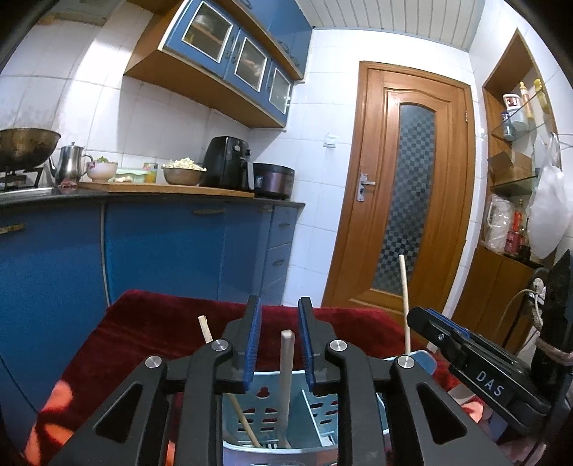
distance from the wooden door seen at 404,193 to the red velvet cloth seen at 161,322 is roughly 55.1 inches
In camera coordinates, the air fryer seen at 229,165 has a depth of 40.1 inches.
The photo places the wooden door seen at 404,193 at a depth of 47.6 inches.
Seen from the camera, the red velvet cloth seen at 161,322 lies at a depth of 12.0 inches.
The distance between the lens and point 210,206 is 27.8 inches.
Taking point 154,334 as the reference, point 345,153 is farther away by 41.2 inches.
By my estimate, point 393,285 is 52.0 inches from the camera.
Depth comparison of point 266,239 and point 140,305: the farther is point 266,239.
